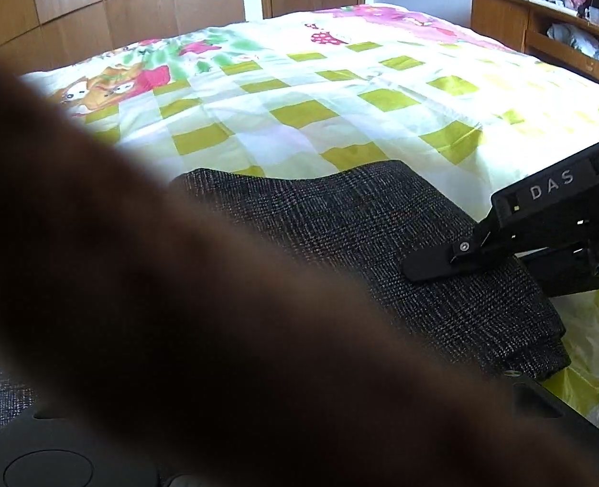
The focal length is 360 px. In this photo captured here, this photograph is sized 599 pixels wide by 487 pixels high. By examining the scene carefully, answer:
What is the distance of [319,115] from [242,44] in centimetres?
42.9

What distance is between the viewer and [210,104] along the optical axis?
1.326 feet

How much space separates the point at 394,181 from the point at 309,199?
0.187ft

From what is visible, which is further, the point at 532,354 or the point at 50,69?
the point at 50,69

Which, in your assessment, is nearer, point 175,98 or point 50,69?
point 175,98

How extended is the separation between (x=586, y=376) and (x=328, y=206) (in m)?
0.180

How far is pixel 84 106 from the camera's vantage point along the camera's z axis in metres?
0.499

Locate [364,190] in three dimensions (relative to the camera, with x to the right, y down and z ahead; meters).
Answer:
(0.039, -0.032, 0.214)

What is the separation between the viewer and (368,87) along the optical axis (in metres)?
0.424

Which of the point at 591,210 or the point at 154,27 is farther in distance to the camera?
the point at 154,27

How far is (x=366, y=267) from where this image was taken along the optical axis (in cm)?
17.0

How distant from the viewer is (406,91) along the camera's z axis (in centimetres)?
40.8

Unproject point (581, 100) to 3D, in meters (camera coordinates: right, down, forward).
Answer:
(0.496, -0.262, 0.447)

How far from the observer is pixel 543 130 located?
0.331 m

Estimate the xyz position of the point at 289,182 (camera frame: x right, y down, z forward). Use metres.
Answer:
(-0.006, -0.039, 0.223)

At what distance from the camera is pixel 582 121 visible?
0.378 m

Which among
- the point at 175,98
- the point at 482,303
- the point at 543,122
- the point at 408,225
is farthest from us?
the point at 175,98

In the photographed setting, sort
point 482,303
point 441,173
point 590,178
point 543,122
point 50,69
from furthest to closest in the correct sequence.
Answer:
point 50,69 > point 543,122 > point 441,173 > point 482,303 > point 590,178

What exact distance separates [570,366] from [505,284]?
6.5 cm

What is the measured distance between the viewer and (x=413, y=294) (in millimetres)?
158

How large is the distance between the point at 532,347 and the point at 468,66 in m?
0.511

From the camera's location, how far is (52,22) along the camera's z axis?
4.500 feet

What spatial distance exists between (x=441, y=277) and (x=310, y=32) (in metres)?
0.706
